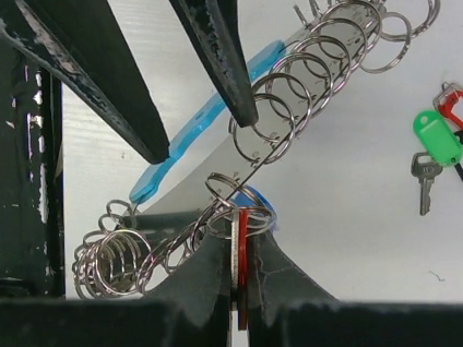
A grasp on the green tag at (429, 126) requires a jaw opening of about 2.3cm.
